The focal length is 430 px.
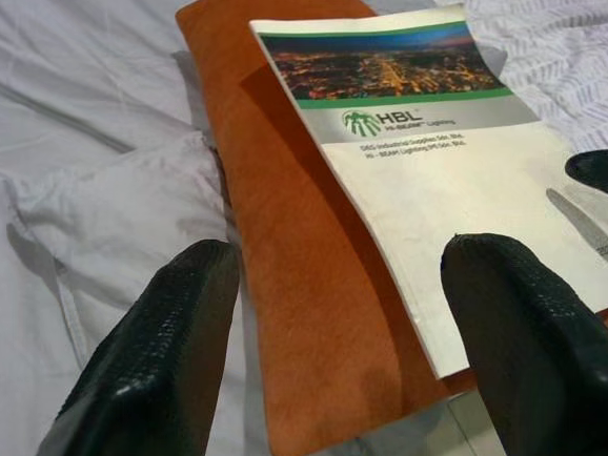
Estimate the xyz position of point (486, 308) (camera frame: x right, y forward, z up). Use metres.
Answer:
(0.035, 0.081, -0.015)

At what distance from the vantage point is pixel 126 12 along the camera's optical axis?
557 mm

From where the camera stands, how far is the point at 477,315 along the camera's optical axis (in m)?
0.086

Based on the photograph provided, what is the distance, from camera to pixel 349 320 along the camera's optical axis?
218 mm

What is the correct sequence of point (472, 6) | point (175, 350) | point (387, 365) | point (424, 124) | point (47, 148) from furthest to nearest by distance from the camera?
point (472, 6), point (47, 148), point (424, 124), point (387, 365), point (175, 350)

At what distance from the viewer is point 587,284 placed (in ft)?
0.752

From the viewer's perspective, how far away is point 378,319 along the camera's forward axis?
0.216 metres

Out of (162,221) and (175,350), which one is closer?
(175,350)

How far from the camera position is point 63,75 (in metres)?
0.475

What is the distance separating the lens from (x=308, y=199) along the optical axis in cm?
26.0

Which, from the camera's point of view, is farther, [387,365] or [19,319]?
[19,319]

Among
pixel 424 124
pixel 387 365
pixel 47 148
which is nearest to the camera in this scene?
pixel 387 365

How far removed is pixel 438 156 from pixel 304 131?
90mm

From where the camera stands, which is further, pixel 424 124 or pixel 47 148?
pixel 47 148

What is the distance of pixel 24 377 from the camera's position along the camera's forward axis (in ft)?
0.960

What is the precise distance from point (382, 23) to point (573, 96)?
413mm

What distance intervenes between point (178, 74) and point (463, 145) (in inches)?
14.24

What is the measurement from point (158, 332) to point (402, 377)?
168 mm

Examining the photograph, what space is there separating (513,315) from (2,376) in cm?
33.6

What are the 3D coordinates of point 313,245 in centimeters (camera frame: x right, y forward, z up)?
(0.6, 24.2, -1.0)

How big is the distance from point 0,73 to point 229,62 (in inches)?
10.73

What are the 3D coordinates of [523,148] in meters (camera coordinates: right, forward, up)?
(0.153, 0.293, 0.055)

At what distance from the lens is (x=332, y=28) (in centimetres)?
33.9
